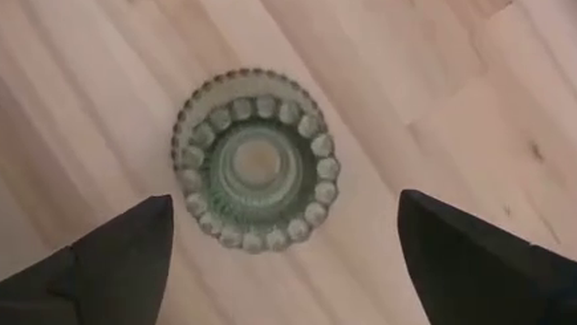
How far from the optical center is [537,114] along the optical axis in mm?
206

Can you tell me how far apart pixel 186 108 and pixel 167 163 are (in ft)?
0.087

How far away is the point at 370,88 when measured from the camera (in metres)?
0.196

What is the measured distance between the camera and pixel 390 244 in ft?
0.672

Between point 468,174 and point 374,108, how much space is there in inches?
2.11

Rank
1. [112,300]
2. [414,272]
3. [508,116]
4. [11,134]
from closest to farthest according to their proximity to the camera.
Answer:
[112,300] < [414,272] < [11,134] < [508,116]

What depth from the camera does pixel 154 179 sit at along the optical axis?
0.189 metres

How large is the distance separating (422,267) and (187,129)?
4.71 inches

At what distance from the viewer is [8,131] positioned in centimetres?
17.9

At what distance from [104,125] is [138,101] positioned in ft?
0.062

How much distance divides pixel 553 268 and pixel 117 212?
0.167 meters

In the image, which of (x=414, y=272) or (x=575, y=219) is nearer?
(x=414, y=272)

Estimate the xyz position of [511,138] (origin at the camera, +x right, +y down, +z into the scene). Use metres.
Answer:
(0.102, -0.011, 0.206)

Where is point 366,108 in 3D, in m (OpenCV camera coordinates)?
(0.035, -0.025, 0.197)

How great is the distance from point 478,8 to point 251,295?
16.6cm

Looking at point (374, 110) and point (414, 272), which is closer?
point (414, 272)

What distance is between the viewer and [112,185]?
0.614ft

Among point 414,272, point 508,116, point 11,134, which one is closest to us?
point 414,272

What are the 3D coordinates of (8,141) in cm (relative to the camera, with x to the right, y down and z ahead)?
(-12.5, -0.9, 18.0)

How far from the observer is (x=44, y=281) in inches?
2.35

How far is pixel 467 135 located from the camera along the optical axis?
0.667ft

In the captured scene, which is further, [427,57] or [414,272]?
[427,57]

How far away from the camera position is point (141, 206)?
0.092 m
